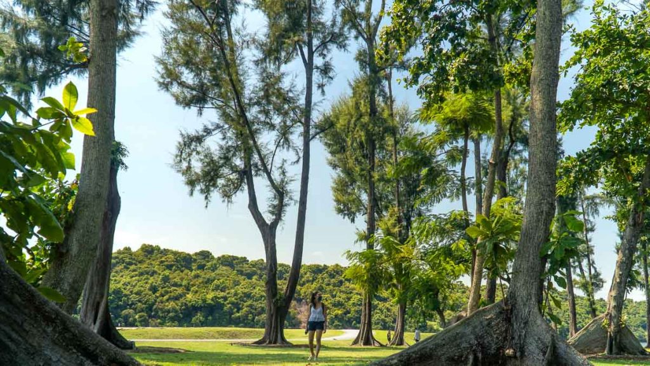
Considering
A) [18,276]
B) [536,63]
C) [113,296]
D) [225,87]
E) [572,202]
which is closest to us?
[18,276]

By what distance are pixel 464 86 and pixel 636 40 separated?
6351mm

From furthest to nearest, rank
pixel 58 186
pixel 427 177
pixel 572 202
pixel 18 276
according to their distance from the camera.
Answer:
pixel 572 202 → pixel 427 177 → pixel 58 186 → pixel 18 276

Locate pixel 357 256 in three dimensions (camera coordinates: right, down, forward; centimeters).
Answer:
(114, 261, 1630)

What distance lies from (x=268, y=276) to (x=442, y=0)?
15.6m

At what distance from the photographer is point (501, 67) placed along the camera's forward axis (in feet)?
29.7

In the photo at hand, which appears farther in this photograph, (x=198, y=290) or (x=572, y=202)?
(x=198, y=290)

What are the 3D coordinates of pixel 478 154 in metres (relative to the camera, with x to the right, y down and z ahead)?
(6.60, -1.21, 19.62)

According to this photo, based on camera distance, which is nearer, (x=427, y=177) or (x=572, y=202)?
(x=427, y=177)

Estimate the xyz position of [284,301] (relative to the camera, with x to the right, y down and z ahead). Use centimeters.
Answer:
(-183, 536, 2075)

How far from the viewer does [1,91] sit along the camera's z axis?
1.65 metres

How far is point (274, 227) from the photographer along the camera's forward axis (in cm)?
2156

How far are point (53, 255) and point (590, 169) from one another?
12996mm

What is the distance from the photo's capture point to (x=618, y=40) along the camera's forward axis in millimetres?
11906

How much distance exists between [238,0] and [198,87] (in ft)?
14.9

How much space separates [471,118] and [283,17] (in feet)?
44.5

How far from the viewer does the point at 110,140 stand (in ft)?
14.7

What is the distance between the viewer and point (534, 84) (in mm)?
5207

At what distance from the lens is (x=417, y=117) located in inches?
486

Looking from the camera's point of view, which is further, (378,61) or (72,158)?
(378,61)

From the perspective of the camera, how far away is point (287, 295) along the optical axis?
2088 cm

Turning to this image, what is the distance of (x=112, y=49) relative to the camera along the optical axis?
15.1 feet

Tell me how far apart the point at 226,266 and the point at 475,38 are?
4096cm
